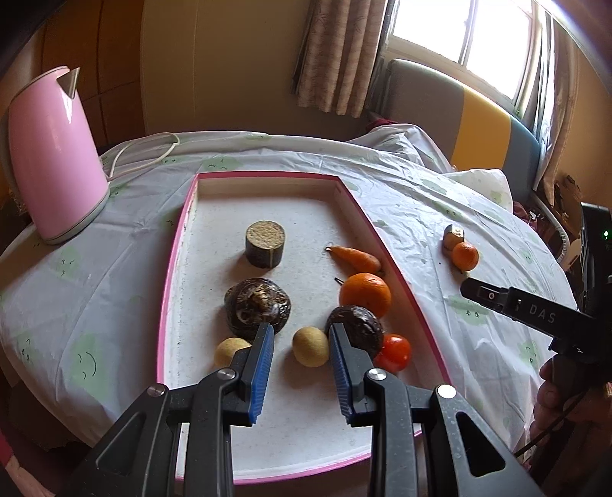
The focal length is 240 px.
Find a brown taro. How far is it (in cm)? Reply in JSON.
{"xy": [256, 306], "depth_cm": 15.6}
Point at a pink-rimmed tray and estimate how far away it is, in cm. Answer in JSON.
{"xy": [170, 267], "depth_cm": 16.1}
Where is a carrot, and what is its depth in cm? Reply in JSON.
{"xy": [355, 258], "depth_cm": 22.1}
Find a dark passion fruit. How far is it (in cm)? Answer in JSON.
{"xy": [357, 325], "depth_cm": 14.4}
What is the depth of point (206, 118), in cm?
112.9
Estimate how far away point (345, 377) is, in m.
0.079
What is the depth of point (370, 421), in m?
0.065
